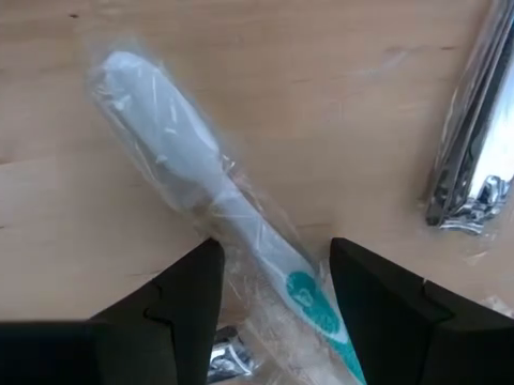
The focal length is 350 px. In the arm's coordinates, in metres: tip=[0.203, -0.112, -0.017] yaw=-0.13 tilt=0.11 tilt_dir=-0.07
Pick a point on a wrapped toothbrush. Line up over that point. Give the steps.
Wrapped toothbrush: pixel (207, 203)
Where the gripper would land: (279, 255)
Offset right in the image ≈ -0.022 m
Offset up in the image ≈ 0.019 m
Image right, in the arm's axes = (cos(yaw), sin(yaw)) = (cos(-0.13), sin(-0.13)) = (0.992, -0.130)
Image up, in the arm's axes = (-sin(yaw), cos(yaw)) = (0.130, 0.992)
Move = offset right * image right + offset up * image up = -0.022 * (0.992, -0.130) + 0.019 * (0.130, 0.992) = (-0.019, 0.022) m
Target = tip + move = (0.203, -0.112) + (-0.019, 0.022) = (0.184, -0.090) m
Distance to move = sqrt((-0.019)^2 + 0.022^2) = 0.029 m
Lined up before the move (within 0.02 m)? 0.029 >= 0.02, so no
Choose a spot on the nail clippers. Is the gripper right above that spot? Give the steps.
Nail clippers: pixel (501, 118)
Where the gripper would land: (279, 255)
Offset right in the image ≈ 0.057 m
Offset up in the image ≈ 0.044 m
Image right, in the arm's axes = (cos(yaw), sin(yaw)) = (cos(-0.13), sin(-0.13)) = (0.992, -0.130)
Image up, in the arm's axes = (-sin(yaw), cos(yaw)) = (0.130, 0.992)
Move = offset right * image right + offset up * image up = 0.057 * (0.992, -0.130) + 0.044 * (0.130, 0.992) = (0.062, 0.036) m
Target = tip + move = (0.203, -0.112) + (0.062, 0.036) = (0.265, -0.076) m
Distance to move = sqrt(0.062^2 + 0.036^2) = 0.072 m
Lined up (within 0.02 m)? 0.072 >= 0.02, so no
